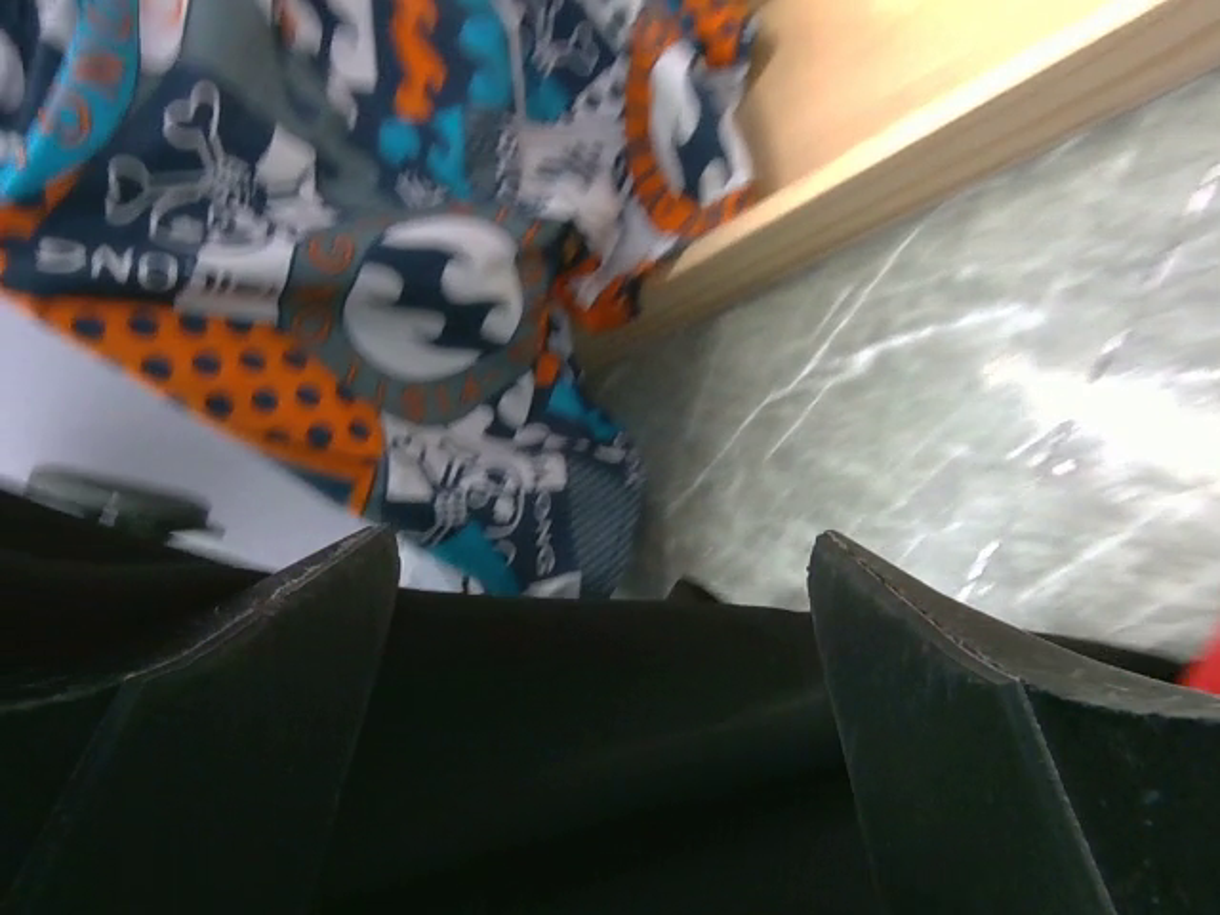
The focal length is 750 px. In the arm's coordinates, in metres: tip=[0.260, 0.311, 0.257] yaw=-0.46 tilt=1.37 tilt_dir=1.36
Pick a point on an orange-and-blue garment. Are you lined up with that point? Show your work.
Orange-and-blue garment: pixel (441, 288)
Where the gripper would land if lowered straight down: (1102, 647)
Error right in the image ~ -0.207 m
Error up in the image ~ 0.190 m
Image right, in the arm's axes = (cos(yaw), sin(yaw)) = (cos(-0.46), sin(-0.46)) = (0.896, -0.444)
Image up, in the arm's axes = (-sin(yaw), cos(yaw)) = (0.444, 0.896)
Move = error right * image right + error up * image up = -0.207 * (0.896, -0.444) + 0.190 * (0.444, 0.896) = (-0.101, 0.262) m
Goal = tip + move = (0.260, 0.311) + (-0.101, 0.262) = (0.159, 0.573) m
Distance to move = sqrt((-0.101)**2 + 0.262**2) = 0.281 m
Lined up (within 0.02 m)? 0.281 >= 0.02, so no
